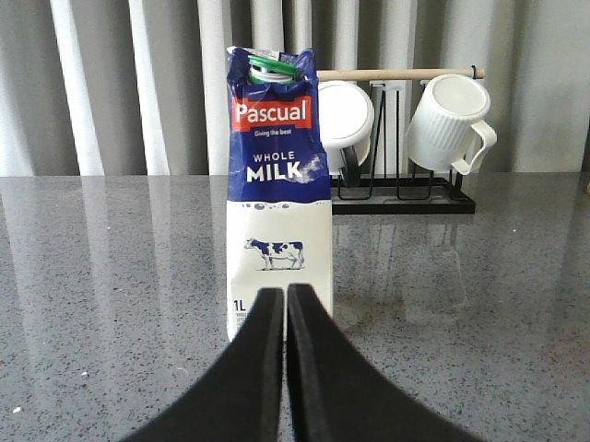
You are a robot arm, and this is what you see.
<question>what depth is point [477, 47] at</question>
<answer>~691 millimeters</answer>
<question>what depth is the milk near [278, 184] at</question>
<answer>~280 millimeters</answer>
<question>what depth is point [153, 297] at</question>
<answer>~385 millimeters</answer>
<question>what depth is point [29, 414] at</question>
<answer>~263 millimeters</answer>
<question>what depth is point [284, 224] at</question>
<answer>~282 millimeters</answer>
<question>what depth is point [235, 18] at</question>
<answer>~710 millimeters</answer>
